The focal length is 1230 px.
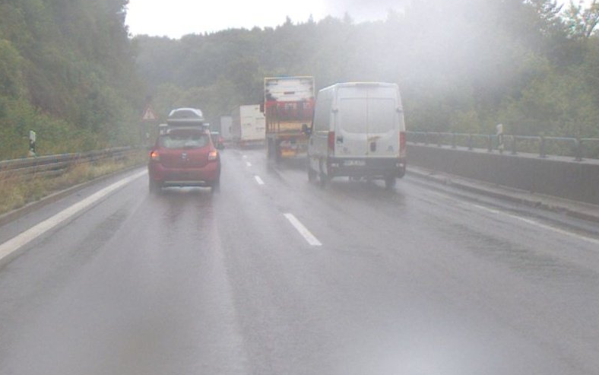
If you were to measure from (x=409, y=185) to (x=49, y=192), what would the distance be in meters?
8.98

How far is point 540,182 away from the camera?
26.0 meters

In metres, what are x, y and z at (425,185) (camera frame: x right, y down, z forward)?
(3.03, -0.04, 30.10)

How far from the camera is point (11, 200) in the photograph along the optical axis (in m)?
21.7

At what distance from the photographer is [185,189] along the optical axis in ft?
92.5

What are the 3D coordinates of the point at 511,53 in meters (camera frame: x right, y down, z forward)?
(10.00, -6.07, 58.78)

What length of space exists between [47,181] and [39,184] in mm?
1743

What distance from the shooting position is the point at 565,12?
72071 millimetres

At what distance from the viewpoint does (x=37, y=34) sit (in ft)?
244

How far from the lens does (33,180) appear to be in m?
26.9

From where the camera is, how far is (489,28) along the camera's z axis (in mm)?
57192

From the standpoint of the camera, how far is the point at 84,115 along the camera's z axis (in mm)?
78029

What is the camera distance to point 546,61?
57594 mm

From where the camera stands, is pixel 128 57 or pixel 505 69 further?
pixel 128 57

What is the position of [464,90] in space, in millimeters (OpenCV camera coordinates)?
(7116, -4057, 54046)

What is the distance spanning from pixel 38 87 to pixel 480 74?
2819 centimetres

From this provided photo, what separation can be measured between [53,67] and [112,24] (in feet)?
20.6

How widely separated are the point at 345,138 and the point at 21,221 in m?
11.6

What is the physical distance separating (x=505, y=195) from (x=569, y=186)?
2592 mm
